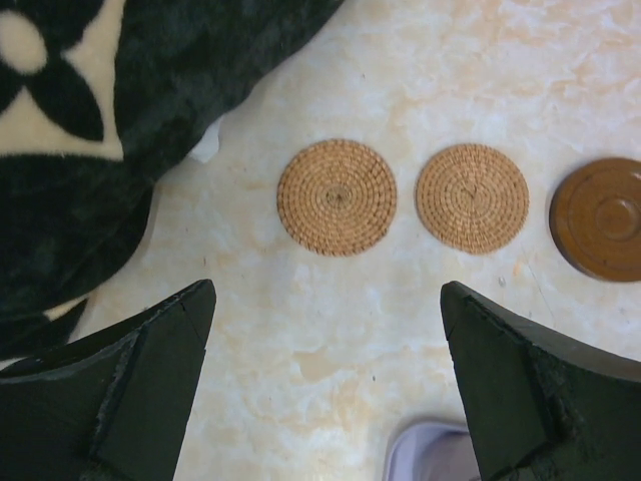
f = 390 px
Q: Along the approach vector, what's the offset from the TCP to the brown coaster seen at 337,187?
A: I'd say 7.2 inches.
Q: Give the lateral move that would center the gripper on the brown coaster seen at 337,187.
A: Around 0.3 inches right.
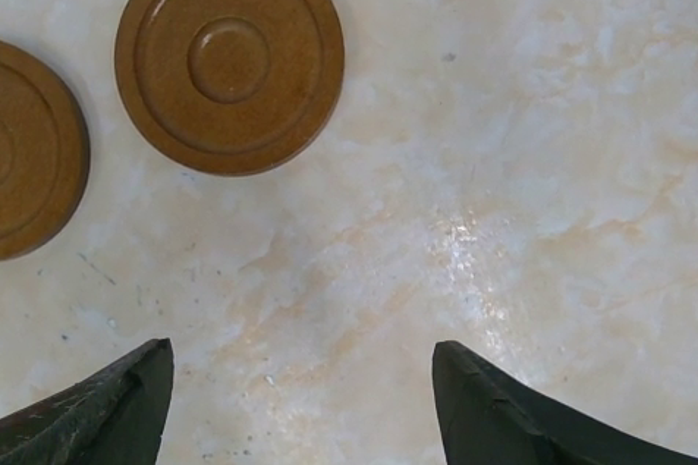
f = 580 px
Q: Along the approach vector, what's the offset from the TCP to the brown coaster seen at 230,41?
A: I'd say 7.0 inches.
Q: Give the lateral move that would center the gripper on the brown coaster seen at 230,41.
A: Around 1.4 inches left.
